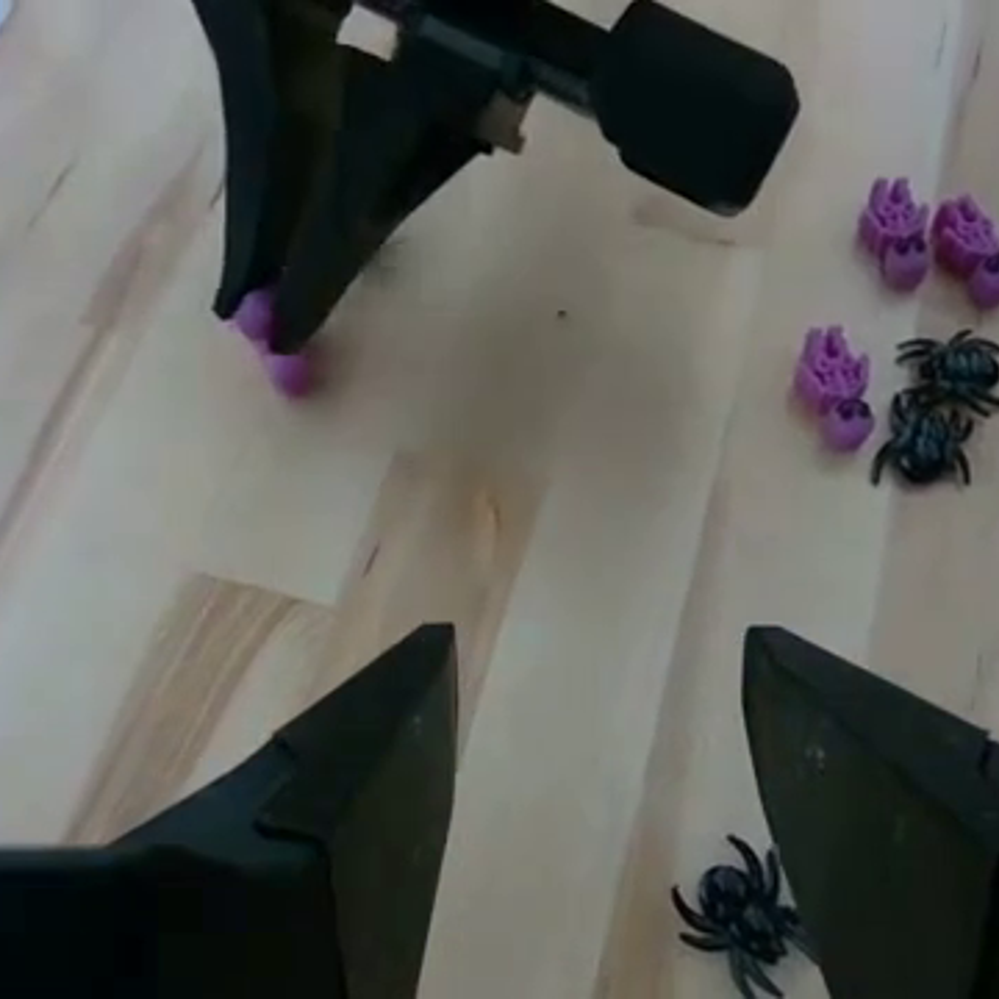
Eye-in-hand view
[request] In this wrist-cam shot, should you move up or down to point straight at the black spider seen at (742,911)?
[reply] down
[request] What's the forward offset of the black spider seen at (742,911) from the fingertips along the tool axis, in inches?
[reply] 2.3 inches
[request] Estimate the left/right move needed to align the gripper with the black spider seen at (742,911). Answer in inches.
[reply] right: 1.5 inches
